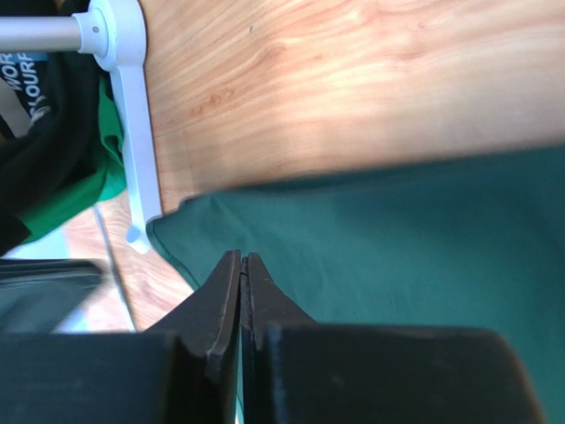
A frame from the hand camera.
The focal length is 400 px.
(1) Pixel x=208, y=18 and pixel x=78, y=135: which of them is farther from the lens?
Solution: pixel x=78, y=135
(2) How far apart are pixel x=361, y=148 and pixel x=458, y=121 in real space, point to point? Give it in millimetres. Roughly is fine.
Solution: 43
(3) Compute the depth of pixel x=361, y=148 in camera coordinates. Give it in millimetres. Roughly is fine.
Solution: 182
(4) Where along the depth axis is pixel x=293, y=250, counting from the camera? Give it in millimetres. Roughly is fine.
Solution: 227
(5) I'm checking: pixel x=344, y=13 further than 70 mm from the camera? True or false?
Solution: True
